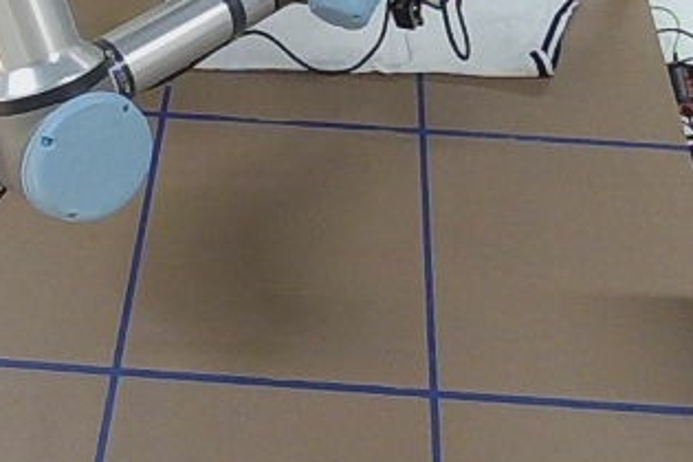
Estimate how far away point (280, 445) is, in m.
0.973
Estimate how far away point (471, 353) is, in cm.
103.7
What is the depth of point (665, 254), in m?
1.120
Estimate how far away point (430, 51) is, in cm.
131.3
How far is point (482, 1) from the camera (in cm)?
139.4
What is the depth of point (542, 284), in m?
1.090
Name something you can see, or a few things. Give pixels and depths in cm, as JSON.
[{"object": "orange black adapter box", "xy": [689, 80], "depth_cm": 138.4}]
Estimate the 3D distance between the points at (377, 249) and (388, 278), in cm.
4.7
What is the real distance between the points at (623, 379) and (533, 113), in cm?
42.2
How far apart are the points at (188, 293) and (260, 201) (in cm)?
17.1
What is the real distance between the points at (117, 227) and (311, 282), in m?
0.282
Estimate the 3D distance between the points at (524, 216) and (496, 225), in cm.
4.4
